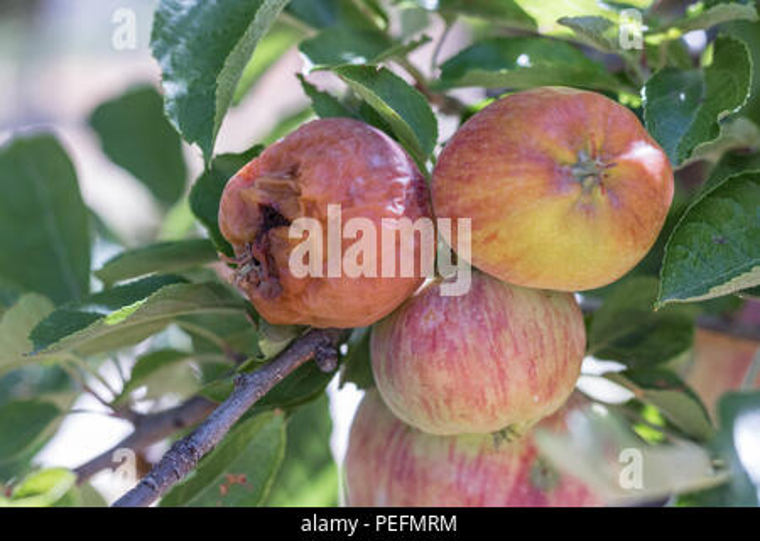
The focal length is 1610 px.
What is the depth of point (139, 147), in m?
0.66
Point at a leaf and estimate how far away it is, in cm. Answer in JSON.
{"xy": [130, 315], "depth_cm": 46.4}
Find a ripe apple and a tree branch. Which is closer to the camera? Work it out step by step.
Ripe apple: at (450, 469), depth ≈ 50.0 cm
Tree branch: at (230, 415), depth ≈ 41.9 cm
Depths: 41.9 < 50.0
Answer: tree branch
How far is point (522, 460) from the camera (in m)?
0.50
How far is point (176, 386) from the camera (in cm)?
59.3
